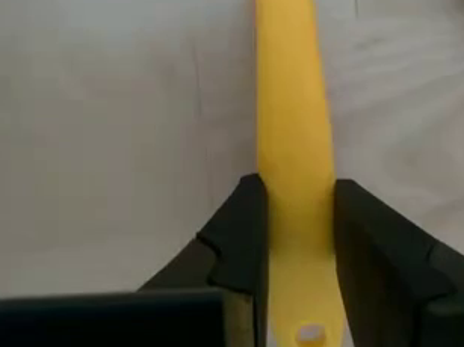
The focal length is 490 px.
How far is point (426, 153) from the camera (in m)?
0.12
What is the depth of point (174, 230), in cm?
11.6
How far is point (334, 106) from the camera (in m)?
0.11
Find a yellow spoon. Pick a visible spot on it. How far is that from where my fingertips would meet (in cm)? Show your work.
Where the fingertips would meet: pixel (301, 196), depth ~ 11.0 cm
Yellow spoon: pixel (293, 135), depth ~ 9.9 cm
Ahead = object depth - fingertip depth = 9.9 - 11.0 = -1.1 cm
Right of the fingertips ~ -0.2 cm
Down from the fingertips ~ -1.4 cm
Total distance = sqrt(ahead**2 + right**2 + down**2) = sqrt((-1.1)**2 + (-0.2)**2 + (-1.4)**2) = 1.8 cm
